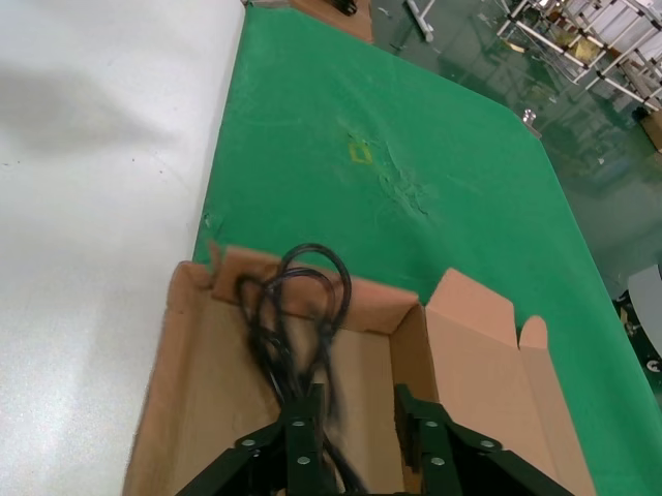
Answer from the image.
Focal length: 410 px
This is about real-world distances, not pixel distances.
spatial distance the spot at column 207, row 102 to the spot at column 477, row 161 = 42.0 cm.
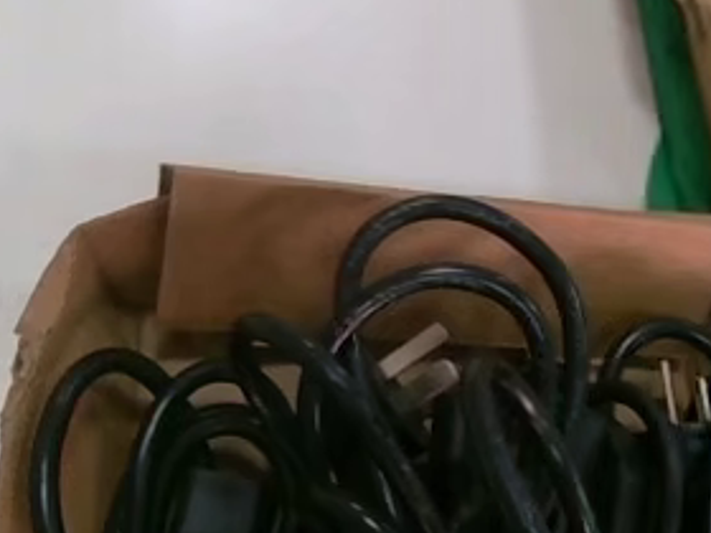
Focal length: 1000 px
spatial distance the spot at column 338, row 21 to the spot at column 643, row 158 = 12.7 cm.
